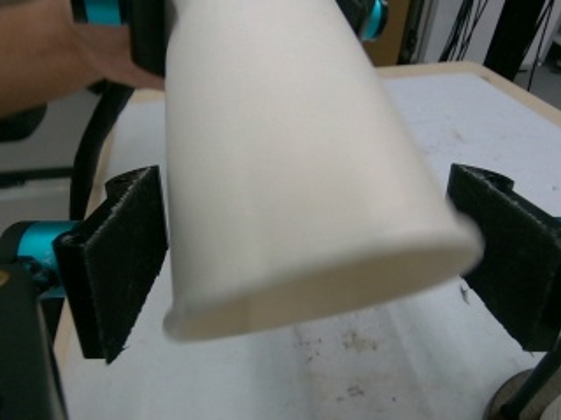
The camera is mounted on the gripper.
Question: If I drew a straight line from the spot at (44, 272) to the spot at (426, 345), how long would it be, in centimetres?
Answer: 22.1 centimetres

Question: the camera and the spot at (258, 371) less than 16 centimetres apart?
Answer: No

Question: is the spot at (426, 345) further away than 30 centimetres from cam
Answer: No

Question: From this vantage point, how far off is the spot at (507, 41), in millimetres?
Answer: 1168 millimetres

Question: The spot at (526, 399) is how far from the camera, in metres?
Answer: 0.178 metres

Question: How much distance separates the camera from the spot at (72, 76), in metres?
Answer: 0.250 metres

